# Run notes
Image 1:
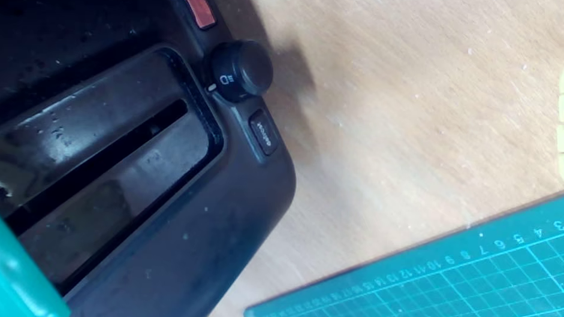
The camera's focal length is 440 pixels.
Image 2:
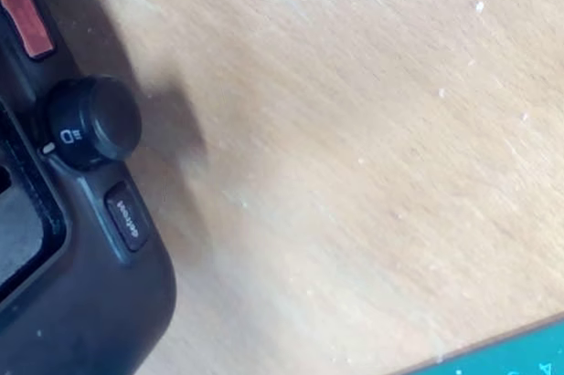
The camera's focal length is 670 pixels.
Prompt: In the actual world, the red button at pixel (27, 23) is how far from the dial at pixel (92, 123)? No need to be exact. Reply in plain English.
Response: 5 centimeters or so.

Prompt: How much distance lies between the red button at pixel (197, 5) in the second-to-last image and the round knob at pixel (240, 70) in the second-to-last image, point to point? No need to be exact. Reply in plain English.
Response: About 5 centimeters apart.

